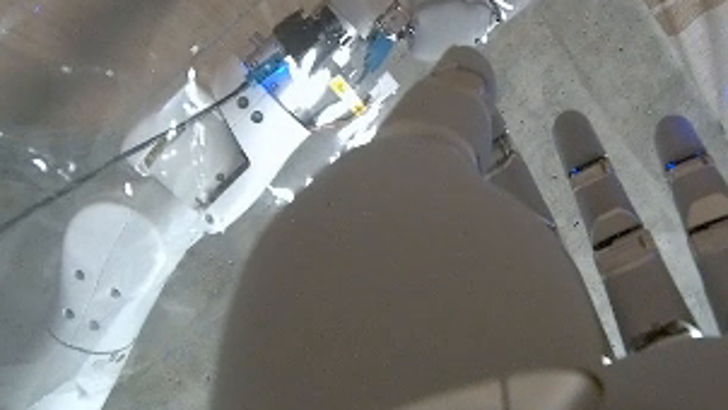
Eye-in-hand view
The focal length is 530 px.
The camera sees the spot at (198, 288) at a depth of 101.0 cm.
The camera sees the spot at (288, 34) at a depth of 37.4 cm.
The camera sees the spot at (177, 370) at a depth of 102.9 cm.
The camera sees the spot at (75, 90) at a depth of 52.7 cm.
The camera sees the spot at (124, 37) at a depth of 50.6 cm.
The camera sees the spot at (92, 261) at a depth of 43.2 cm.
